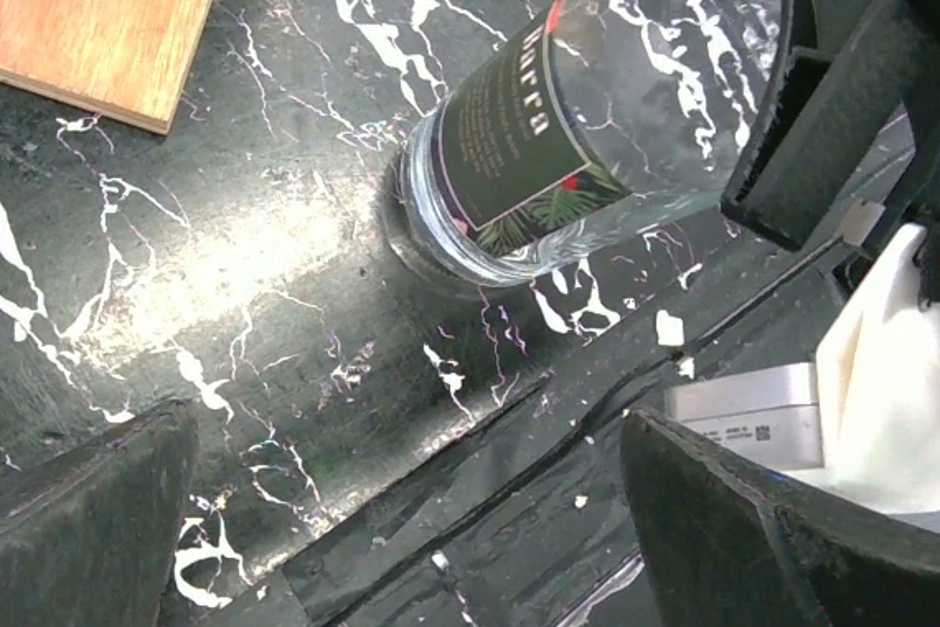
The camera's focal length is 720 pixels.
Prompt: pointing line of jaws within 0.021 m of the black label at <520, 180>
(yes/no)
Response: no

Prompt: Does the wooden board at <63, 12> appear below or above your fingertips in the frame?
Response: above

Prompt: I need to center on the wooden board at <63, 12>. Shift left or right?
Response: left

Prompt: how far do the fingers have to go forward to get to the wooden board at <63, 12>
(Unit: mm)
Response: 208 mm

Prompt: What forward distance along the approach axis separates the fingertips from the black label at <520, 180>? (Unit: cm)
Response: 11.7 cm

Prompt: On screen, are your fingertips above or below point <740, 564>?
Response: above

